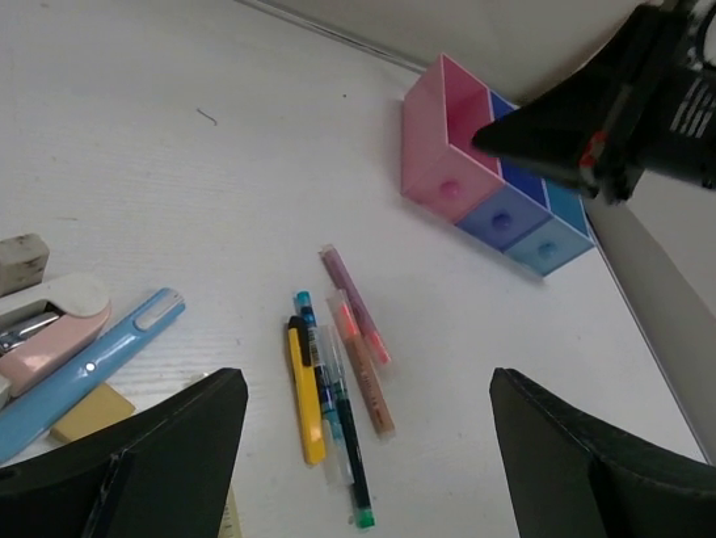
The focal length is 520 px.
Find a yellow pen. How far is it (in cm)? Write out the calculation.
Pixel: (297, 328)
Endpoints: (296, 316), (316, 463)
Apparent span = √((316 - 296)² + (463 - 316)²) = 148 px
Real span ≈ 10.1 cm
Distance = focal length × real span / apparent span = 520 × 10.1 / 148 = 35.5 cm
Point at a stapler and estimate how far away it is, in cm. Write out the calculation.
Pixel: (25, 333)
Endpoints: (15, 293), (64, 361)
Apparent span = √((64 - 15)² + (361 - 293)²) = 84 px
Real span ≈ 3.9 cm
Distance = focal length × real span / apparent span = 520 × 3.9 / 84 = 24.1 cm
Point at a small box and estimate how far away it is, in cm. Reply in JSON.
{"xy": [17, 265], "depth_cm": 22.9}
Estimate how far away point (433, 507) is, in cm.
37.1
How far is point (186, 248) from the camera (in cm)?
34.4
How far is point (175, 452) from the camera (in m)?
0.100
